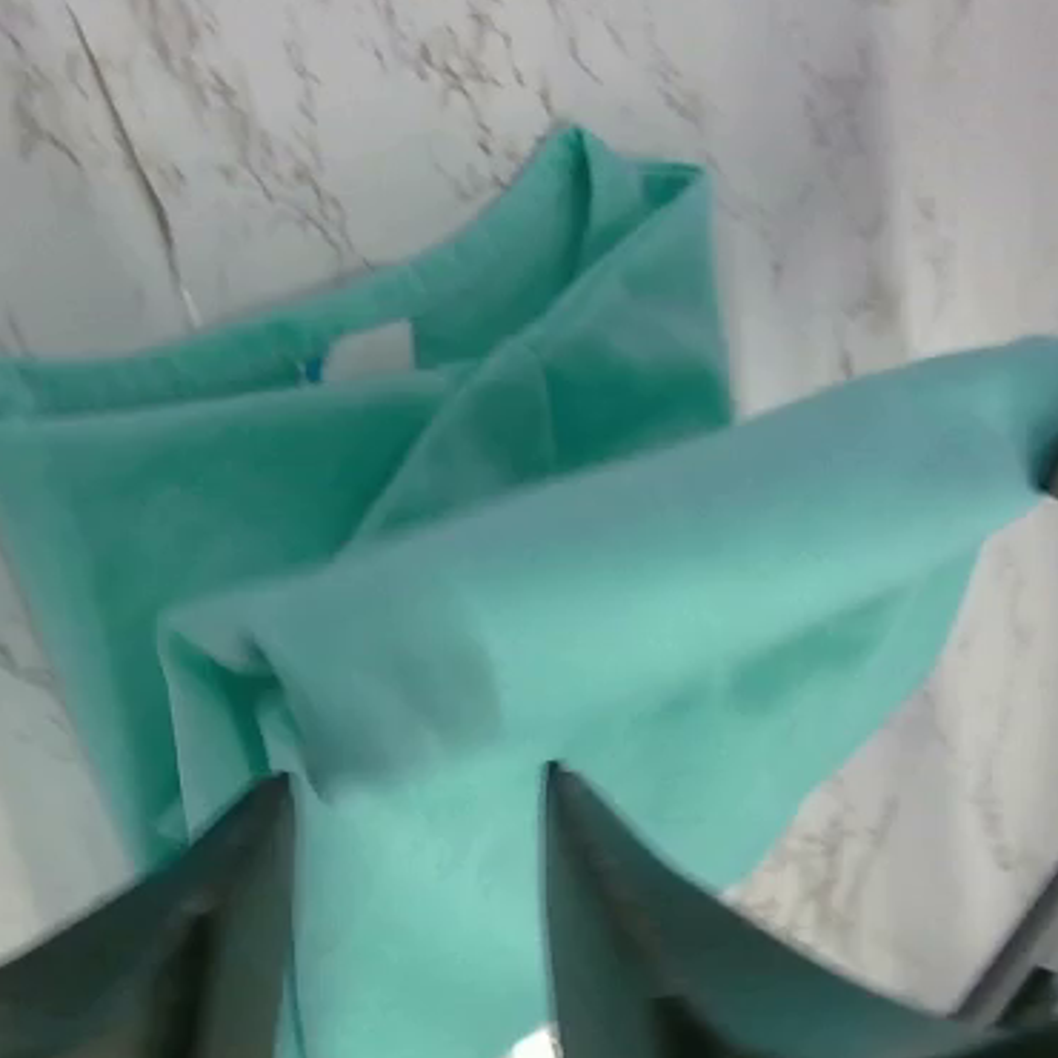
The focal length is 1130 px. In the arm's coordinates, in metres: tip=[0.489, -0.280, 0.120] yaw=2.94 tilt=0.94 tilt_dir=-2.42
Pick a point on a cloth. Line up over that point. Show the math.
Cloth: at (404, 584)
Going straight down, the gripper lands at: (104, 687)
Gap right in the image ≈ 0.017 m
Gap up in the image ≈ 0.026 m
Image right, in the arm's axes = (cos(yaw), sin(yaw)) = (cos(2.94), sin(2.94)) = (-0.980, 0.200)
Image up, in the arm's axes = (-sin(yaw), cos(yaw)) = (-0.200, -0.980)
Move = gap right · image right + gap up · image up = 0.017 · (-0.980, 0.200) + 0.026 · (-0.200, -0.980) = (-0.022, -0.022) m
Goal = tip + move = (0.489, -0.280) + (-0.022, -0.022) = (0.467, -0.302) m
Distance to move = √((-0.022)² + (-0.022)²) = 0.031 m
Lined up before the move (within 0.02 m)? 0.031 ≥ 0.02, so no
